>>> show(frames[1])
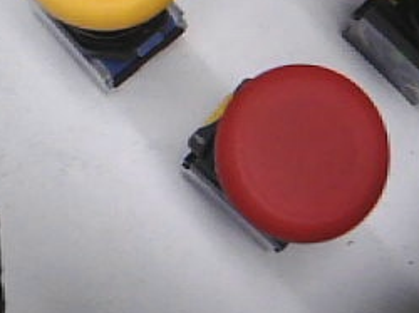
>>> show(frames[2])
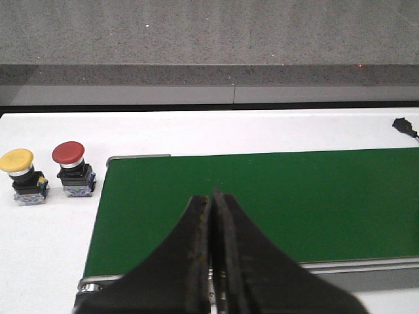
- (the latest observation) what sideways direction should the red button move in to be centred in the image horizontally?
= right
